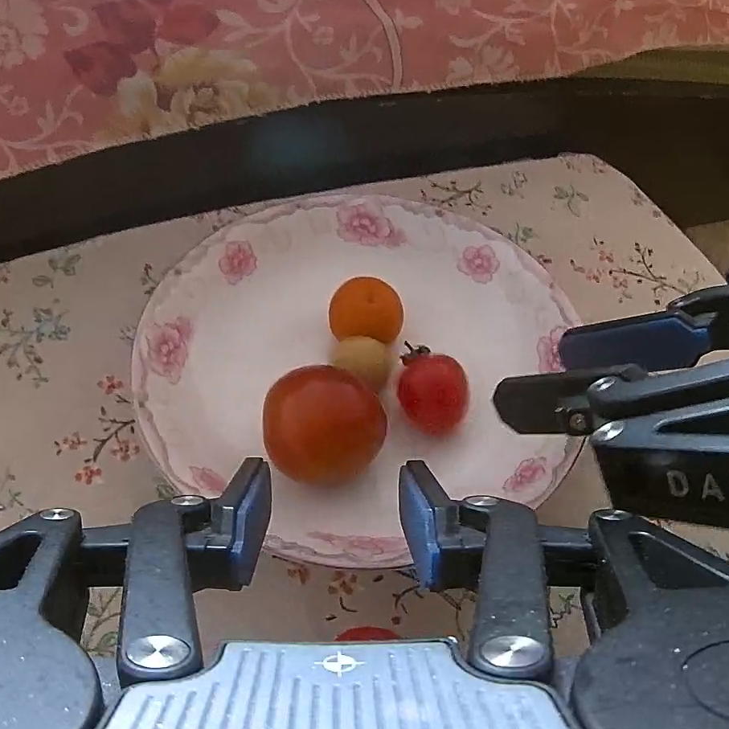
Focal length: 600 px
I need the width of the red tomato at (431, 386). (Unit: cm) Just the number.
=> 2.7
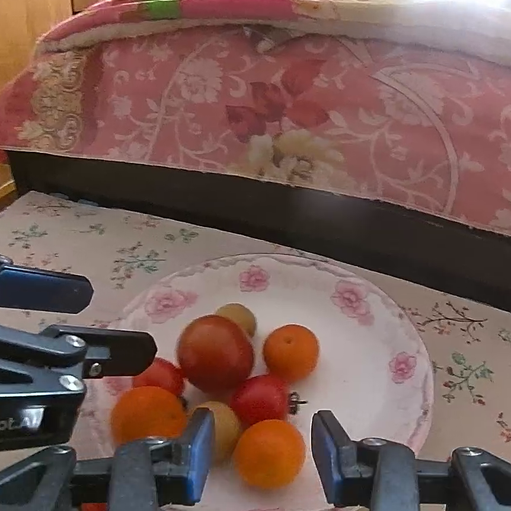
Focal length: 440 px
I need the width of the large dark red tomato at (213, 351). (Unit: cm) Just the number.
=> 3.9
